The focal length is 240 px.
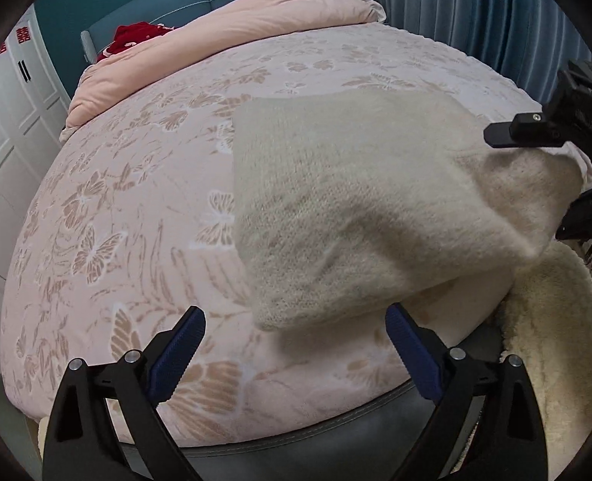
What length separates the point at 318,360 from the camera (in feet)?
0.480

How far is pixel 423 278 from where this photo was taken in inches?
5.07

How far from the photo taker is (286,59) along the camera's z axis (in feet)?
1.588

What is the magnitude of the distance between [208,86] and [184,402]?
59.0 cm

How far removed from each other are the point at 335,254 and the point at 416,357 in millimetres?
66

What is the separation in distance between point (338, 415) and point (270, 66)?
656mm

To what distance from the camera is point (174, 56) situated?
1.984ft

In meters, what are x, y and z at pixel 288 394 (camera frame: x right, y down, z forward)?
(-0.005, 0.108, 0.138)

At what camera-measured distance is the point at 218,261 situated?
189 mm

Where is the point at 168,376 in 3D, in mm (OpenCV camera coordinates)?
(-48, 52, 68)

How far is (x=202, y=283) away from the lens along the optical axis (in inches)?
7.07

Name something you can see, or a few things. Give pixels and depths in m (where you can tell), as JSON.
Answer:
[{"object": "cream knit sweater", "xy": [355, 204]}, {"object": "butterfly-print bedspread", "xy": [115, 204], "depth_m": 0.259}]

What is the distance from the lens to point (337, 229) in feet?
0.396

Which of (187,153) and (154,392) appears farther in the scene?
(187,153)

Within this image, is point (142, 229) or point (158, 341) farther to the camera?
point (142, 229)

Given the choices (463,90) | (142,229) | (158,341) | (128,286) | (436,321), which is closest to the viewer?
(158,341)

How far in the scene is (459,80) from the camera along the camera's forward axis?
1.272 feet

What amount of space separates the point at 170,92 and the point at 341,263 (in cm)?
67.0
